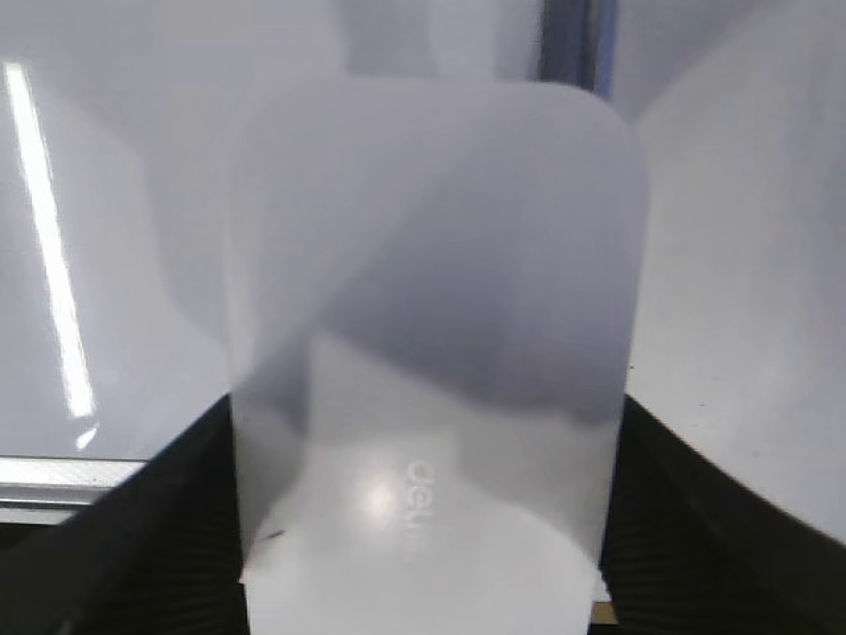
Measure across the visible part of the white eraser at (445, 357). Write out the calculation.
Actual span ≈ 6.0 cm
Edge pixels: (246, 356), (628, 358)
Span in pixels = √((628 − 246)² + (358 − 356)²) = 382 px
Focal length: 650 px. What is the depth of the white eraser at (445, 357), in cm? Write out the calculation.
Depth = focal length × actual span / span in pixels = 650 × 6.0 / 382 = 10.2 cm
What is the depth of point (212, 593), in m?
0.095
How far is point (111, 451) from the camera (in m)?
0.214
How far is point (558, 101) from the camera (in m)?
0.094
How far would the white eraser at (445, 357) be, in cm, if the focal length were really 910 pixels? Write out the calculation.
Depth = focal length × actual span / span in pixels = 910 × 6.0 / 382 = 14.3 cm
